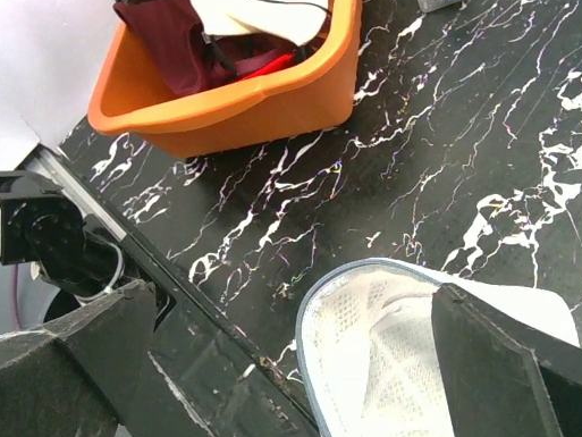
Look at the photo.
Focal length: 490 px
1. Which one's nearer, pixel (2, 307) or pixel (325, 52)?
Pixel (325, 52), it seems.
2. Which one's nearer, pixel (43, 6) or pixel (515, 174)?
Pixel (515, 174), it seems.
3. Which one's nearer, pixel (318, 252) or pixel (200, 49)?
Pixel (318, 252), it seems.
